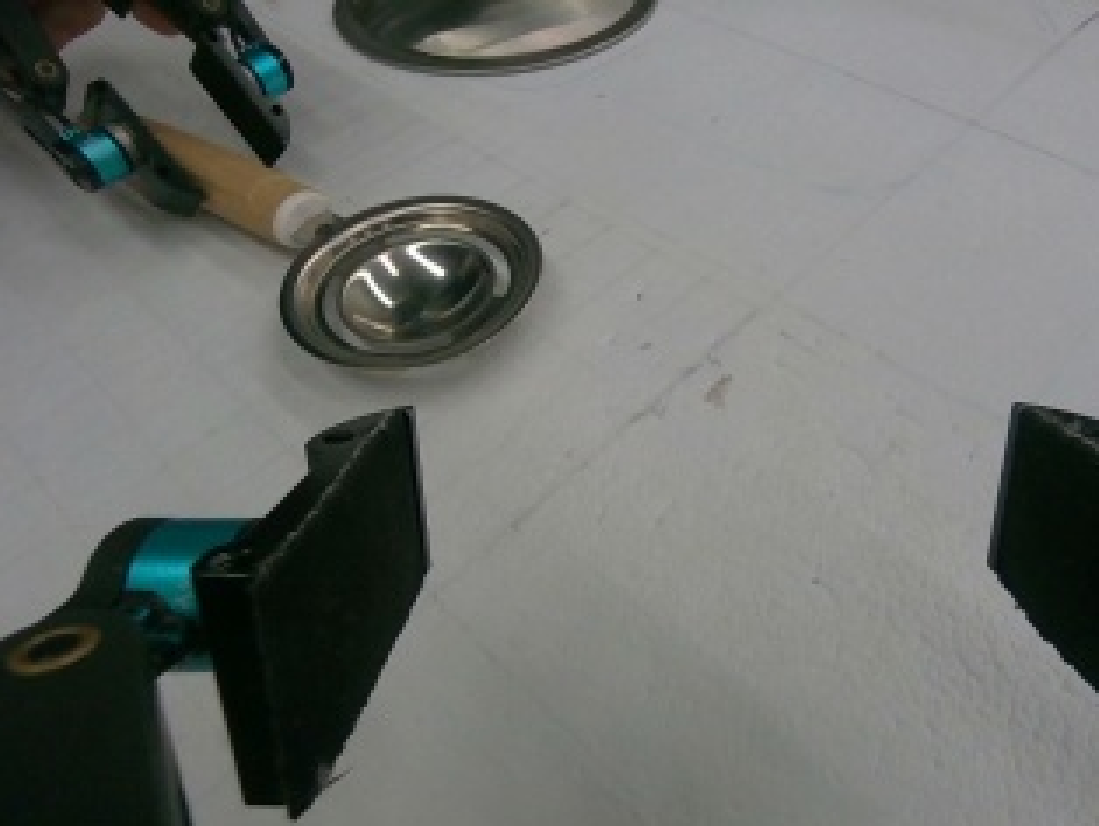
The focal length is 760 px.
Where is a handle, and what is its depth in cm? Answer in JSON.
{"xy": [260, 201], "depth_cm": 22.7}
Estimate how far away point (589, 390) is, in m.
0.20
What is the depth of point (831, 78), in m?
0.30
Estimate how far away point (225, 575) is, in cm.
6.3
